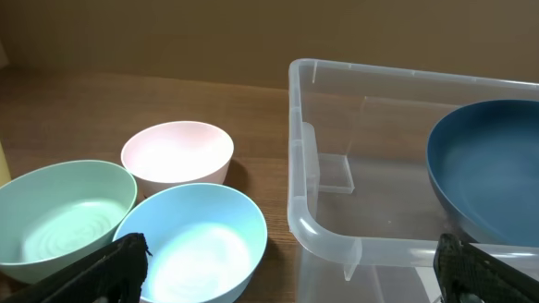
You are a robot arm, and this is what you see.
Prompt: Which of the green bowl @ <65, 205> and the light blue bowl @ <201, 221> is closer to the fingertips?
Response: the light blue bowl

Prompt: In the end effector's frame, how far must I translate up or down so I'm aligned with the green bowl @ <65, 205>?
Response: 12 cm down

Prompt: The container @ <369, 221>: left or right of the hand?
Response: right

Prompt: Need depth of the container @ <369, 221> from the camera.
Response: approx. 33 cm

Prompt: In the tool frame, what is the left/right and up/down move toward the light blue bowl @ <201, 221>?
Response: 9 cm to the left / 13 cm down

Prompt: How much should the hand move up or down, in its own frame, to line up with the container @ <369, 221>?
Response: 15 cm down

